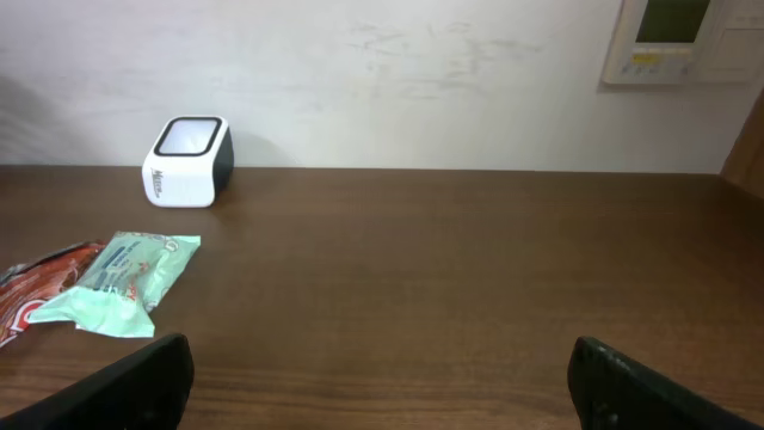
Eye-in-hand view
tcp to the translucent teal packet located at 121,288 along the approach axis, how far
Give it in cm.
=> around 18.3 cm
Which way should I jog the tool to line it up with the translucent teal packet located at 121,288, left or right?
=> left
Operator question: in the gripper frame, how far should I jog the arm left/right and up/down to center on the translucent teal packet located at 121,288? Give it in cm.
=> left: 20.8 cm, down: 11.2 cm
